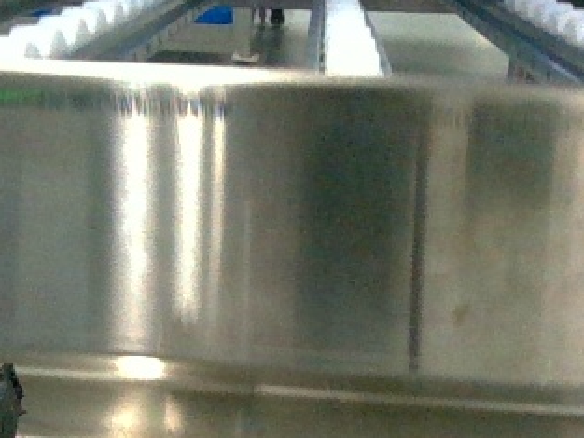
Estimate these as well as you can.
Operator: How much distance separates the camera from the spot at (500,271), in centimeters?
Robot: 17.9 cm
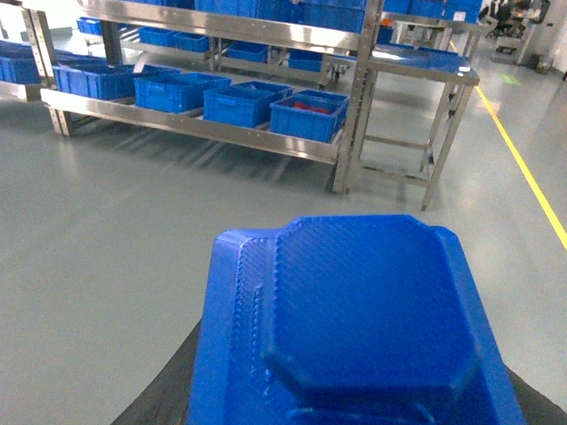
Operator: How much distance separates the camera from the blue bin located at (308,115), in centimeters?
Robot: 192.6 cm
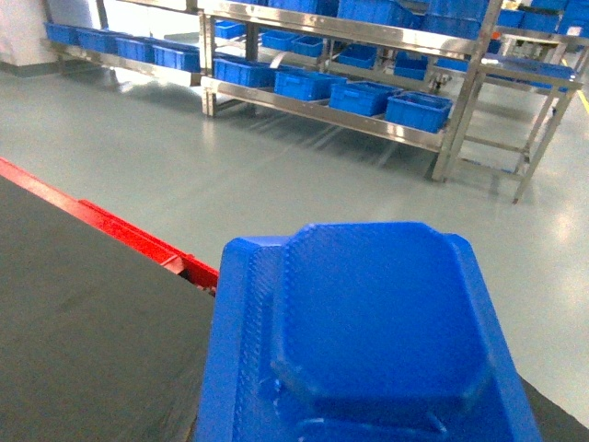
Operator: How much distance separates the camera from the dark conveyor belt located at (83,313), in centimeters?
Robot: 40.6 cm
